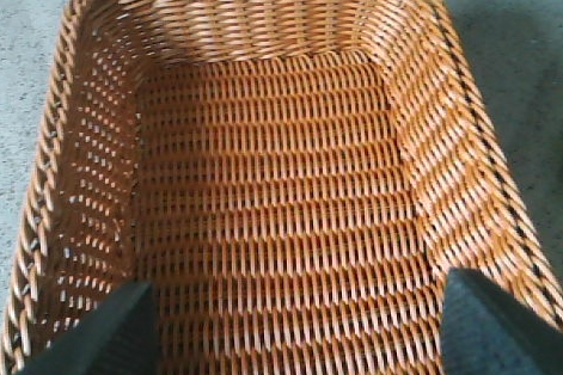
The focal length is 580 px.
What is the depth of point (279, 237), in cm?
34.3
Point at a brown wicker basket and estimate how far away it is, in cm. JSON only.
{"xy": [269, 147], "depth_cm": 38.2}
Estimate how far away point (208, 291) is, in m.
0.33
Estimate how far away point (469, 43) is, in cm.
45.7
